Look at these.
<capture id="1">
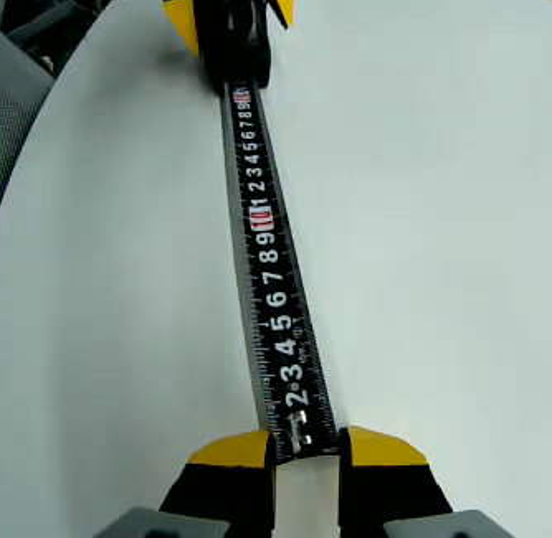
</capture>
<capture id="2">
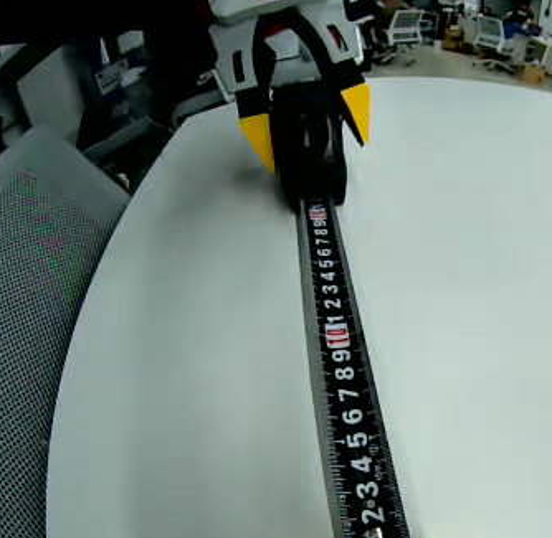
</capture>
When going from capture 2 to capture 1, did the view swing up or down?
down

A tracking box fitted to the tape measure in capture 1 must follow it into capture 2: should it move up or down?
down

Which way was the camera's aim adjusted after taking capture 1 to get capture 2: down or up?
up

